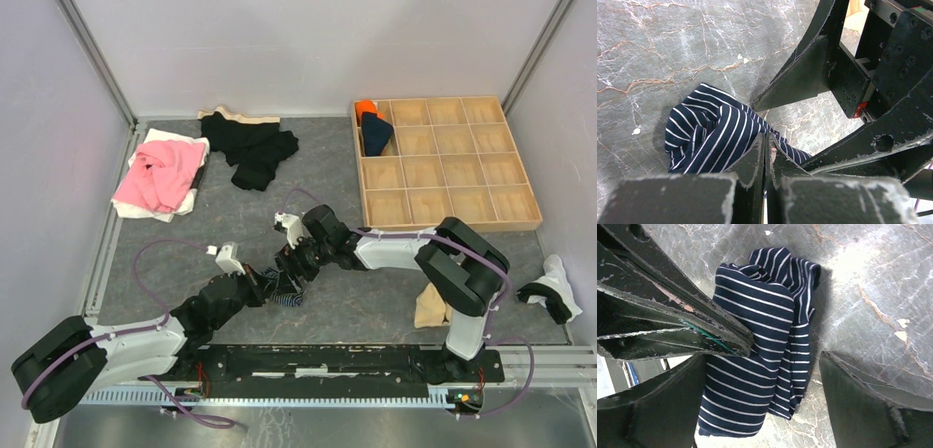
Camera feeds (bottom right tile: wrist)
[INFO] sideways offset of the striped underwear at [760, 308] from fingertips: Left: 0.2cm
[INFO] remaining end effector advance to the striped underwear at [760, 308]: 1.2cm
